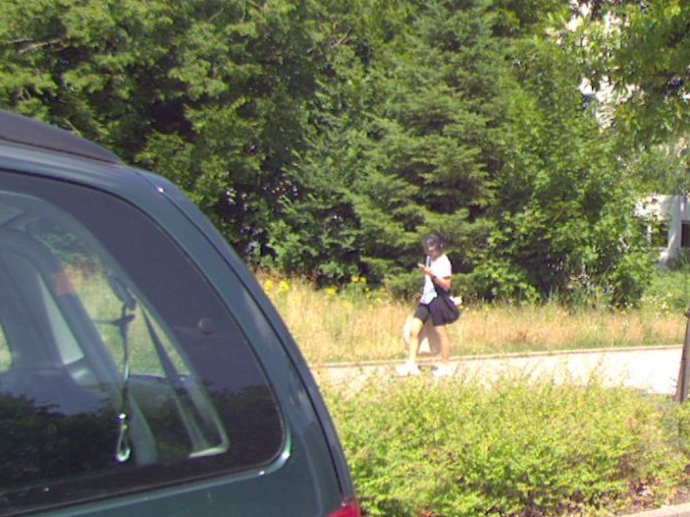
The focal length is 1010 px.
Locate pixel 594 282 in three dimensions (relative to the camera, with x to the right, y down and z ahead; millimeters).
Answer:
(4350, 403, 16960)

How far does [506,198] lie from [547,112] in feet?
6.53

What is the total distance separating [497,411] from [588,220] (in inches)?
463

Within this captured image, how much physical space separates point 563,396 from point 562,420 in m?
0.28

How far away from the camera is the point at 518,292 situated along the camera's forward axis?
1829 centimetres

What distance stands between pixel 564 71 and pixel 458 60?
1215 centimetres

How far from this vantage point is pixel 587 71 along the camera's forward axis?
7795 mm

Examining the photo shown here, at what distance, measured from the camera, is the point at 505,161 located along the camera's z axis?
64.2ft

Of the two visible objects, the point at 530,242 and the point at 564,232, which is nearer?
the point at 564,232

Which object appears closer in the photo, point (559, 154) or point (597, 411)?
point (597, 411)

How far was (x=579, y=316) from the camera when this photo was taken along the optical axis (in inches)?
623

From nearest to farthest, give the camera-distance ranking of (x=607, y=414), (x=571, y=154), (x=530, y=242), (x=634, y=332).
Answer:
(x=607, y=414), (x=634, y=332), (x=571, y=154), (x=530, y=242)

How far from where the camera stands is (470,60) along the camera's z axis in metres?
19.5

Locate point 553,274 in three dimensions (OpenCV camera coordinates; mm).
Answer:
(3984, 285, 18567)

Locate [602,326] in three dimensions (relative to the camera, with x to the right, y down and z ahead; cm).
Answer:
(423, 106, 1599)

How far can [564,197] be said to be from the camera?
20.5 meters

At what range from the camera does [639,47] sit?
7439 mm

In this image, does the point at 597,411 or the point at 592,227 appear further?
the point at 592,227

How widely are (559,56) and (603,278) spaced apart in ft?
35.1

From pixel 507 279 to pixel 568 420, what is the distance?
11.9m

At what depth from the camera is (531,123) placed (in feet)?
60.5

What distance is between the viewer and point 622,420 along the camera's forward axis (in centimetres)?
616

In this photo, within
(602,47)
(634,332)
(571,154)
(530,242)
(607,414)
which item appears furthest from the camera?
(530,242)
